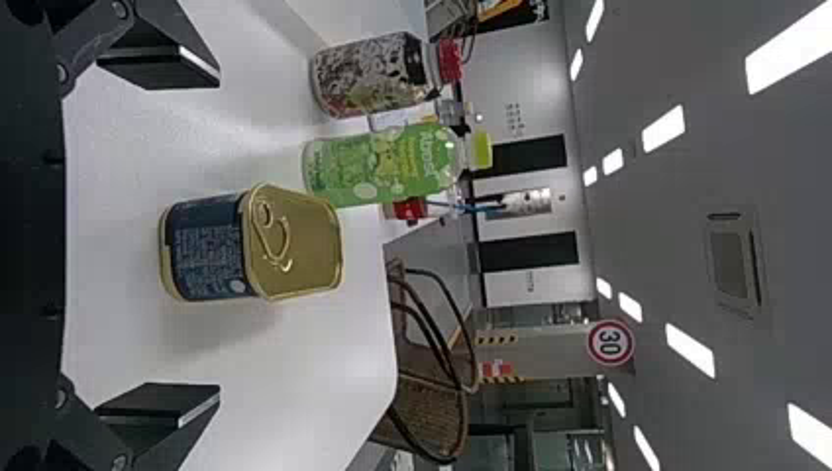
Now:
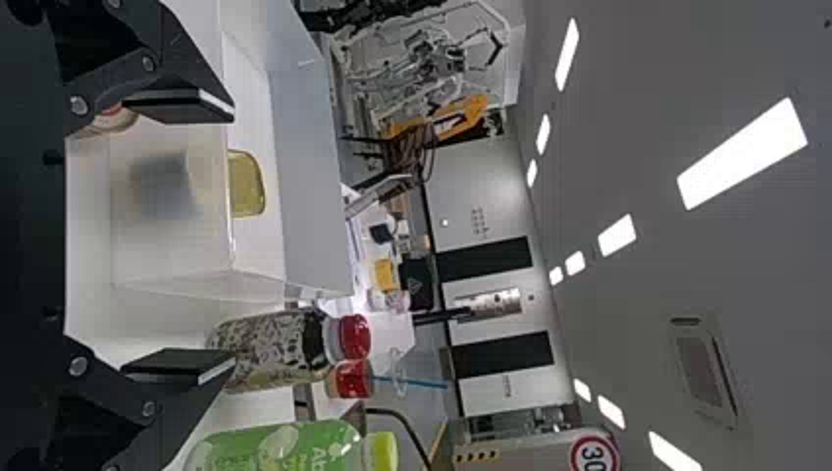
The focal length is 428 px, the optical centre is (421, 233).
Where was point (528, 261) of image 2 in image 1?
[563, 161]
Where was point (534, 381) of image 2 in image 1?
[557, 279]
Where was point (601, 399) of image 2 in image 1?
[622, 296]
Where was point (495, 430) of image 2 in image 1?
[515, 321]
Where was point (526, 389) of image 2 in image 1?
[549, 285]
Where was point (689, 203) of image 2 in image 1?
[754, 86]
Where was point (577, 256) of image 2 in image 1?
[616, 154]
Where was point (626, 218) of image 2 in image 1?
[677, 109]
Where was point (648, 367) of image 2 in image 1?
[676, 264]
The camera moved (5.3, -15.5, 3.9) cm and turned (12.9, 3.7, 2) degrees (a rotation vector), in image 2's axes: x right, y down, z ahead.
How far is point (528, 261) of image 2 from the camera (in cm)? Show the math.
Match in image 1: (563, 161)
Lens distortion: small
Corrected for the turn = (563, 161) rotated by (-12.9, -3.7, -2) degrees = (530, 254)
Parallax in y = 254 - 261 = -7 px, too small to triangulate
Depth by eye ≈ 858.0 cm
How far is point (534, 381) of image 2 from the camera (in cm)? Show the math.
Match in image 1: (557, 279)
Lens distortion: small
Corrected for the turn = (557, 279) rotated by (-12.9, -3.7, -2) degrees = (536, 374)
Parallax in y = 374 - 381 = -7 px, too small to triangulate
Depth by eye ≈ 816.0 cm
